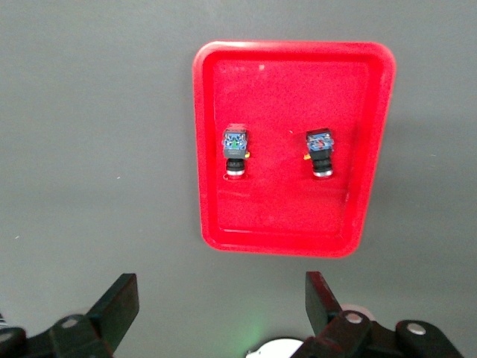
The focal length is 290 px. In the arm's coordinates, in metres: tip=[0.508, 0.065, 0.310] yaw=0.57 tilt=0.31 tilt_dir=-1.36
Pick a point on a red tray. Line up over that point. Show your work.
Red tray: at (282, 89)
Going straight down, the gripper lands at: (256, 147)
Gap right in the image ~ 0.038 m
Gap up in the image ~ 0.089 m
Image right, in the arm's axes = (cos(yaw), sin(yaw)) = (cos(0.57), sin(0.57)) = (0.842, 0.540)
Image up, in the arm's axes = (-sin(yaw), cos(yaw)) = (-0.540, 0.842)
Move = gap right * image right + gap up * image up = 0.038 * (0.842, 0.540) + 0.089 * (-0.540, 0.842) = (-0.016, 0.095) m
Goal = tip + move = (0.508, 0.065) + (-0.016, 0.095) = (0.492, 0.160) m
Length of the move = sqrt((-0.016)**2 + 0.095**2) = 0.096 m
Lined up already (within 0.02 m)? 0.096 >= 0.02, so no
